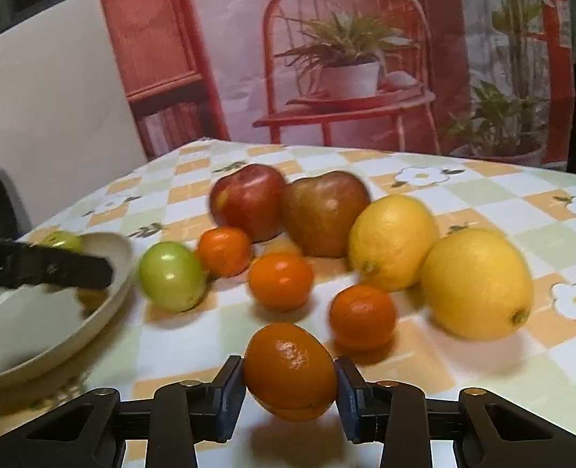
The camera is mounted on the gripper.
**Question:** Tell me: pixel (382, 158) or pixel (385, 354), which is nearer the camera?
**Answer:** pixel (385, 354)

**Question:** I want to know how far pixel (154, 309) is from the camera.
**Answer:** 27.3 centimetres

**Question:** What's the camera's distance to pixel (210, 320)?
**Answer:** 25.1 centimetres

